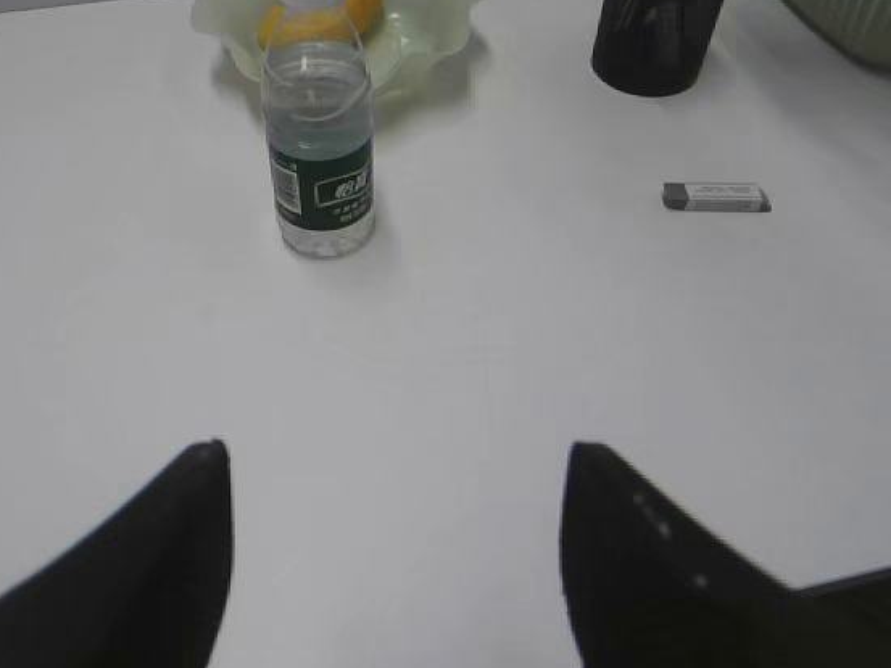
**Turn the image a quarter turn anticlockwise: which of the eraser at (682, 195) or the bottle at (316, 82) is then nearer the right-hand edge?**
The eraser.

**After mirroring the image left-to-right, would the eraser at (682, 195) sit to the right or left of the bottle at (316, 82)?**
Left.

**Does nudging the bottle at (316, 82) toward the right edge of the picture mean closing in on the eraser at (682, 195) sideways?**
Yes.

